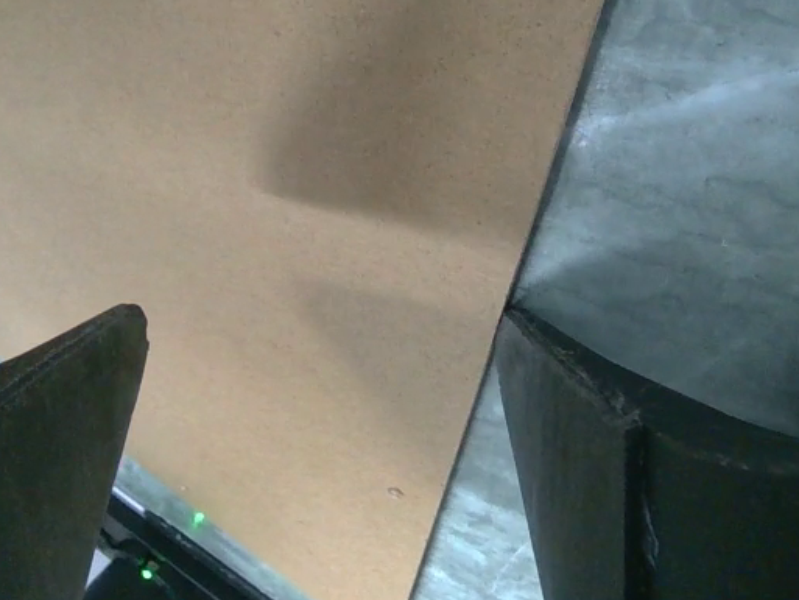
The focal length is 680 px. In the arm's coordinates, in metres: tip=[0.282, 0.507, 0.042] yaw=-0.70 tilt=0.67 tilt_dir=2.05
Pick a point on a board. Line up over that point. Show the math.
Board: at (209, 74)
Going straight down, the gripper lands at: (378, 266)
Error right in the picture ≈ -0.049 m
Error up in the picture ≈ 0.038 m
Picture right, in the arm's axes = (cos(yaw), sin(yaw)) = (cos(-0.70), sin(-0.70)) = (0.765, -0.644)
Picture up, in the arm's axes = (-sin(yaw), cos(yaw)) = (0.644, 0.765)
Move = error right × picture right + error up × picture up = -0.049 × (0.765, -0.644) + 0.038 × (0.644, 0.765) = (-0.013, 0.061) m
New position = tip + move = (0.282, 0.507) + (-0.013, 0.061) = (0.269, 0.568) m
Distance to move = √((-0.013)² + 0.061²) = 0.062 m
Lined up already (within 0.02 m)? 0.062 ≥ 0.02, so no
